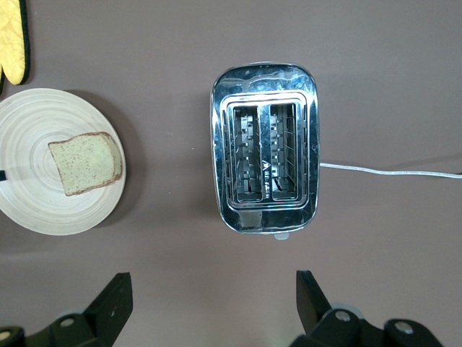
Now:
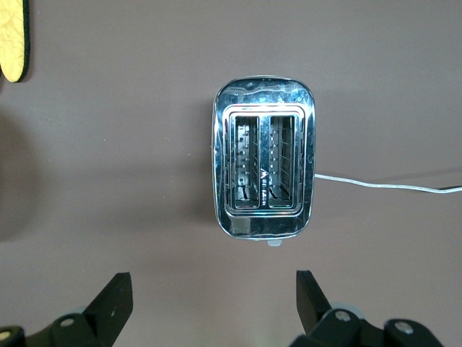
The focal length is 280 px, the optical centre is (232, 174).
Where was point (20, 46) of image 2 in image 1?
[20, 48]
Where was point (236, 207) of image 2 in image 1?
[239, 201]
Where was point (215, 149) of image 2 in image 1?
[214, 142]
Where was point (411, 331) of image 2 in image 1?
on the gripper
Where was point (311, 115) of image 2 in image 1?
[313, 101]
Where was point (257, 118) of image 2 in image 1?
[257, 107]
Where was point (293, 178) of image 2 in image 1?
[297, 168]
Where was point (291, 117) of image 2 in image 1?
[293, 105]
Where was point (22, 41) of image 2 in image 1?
[22, 43]
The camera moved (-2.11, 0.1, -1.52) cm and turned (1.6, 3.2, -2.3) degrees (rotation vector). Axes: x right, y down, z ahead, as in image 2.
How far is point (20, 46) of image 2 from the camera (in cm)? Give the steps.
In image 1: (20, 48)
Lens distortion: small
Without the rotation = (20, 48) rotated by (-1.6, -3.2, 2.3) degrees = (3, 43)
Shift in x = 3 − 20 = -17 px
Pixels from centre = 3 − 232 = -229 px
Depth = (focal length × move right − pixels from centre × move ahead) ÷ shift = (280 × (-2.11) − (-229) × (-1.52)) ÷ (-17) = (-590.8 − 348.08) ÷ (-17) = -938.88 ÷ (-17) = 55.2 cm
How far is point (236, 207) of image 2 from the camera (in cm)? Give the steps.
In image 1: (239, 201)
Lens distortion: small
Without the rotation = (239, 201) rotated by (-1.6, -3.2, 2.3) degrees = (222, 209)
Shift in x = 222 − 236 = -14 px
Pixels from centre = 222 − 232 = -10 px
Depth = (focal length × move right − pixels from centre × move ahead) ÷ shift = (280 × (-2.11) − (-10) × (-1.52)) ÷ (-14) = (-590.8 − 15.2) ÷ (-14) = -606 ÷ (-14) = 43.3 cm
